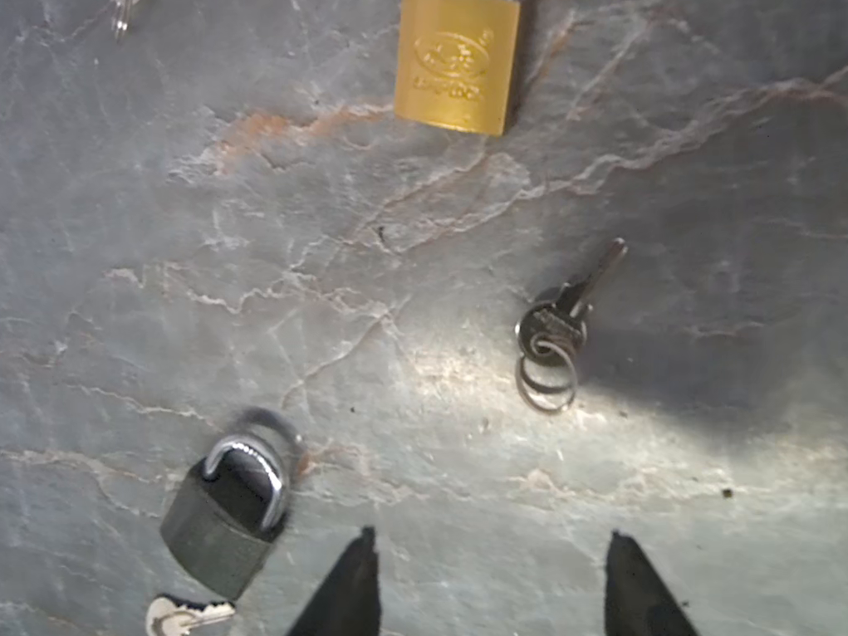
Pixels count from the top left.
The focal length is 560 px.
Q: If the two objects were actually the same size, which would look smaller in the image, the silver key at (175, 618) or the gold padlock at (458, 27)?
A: the silver key
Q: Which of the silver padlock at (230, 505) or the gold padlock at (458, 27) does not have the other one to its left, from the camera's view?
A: the silver padlock
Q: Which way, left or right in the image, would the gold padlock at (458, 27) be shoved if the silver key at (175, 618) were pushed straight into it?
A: right
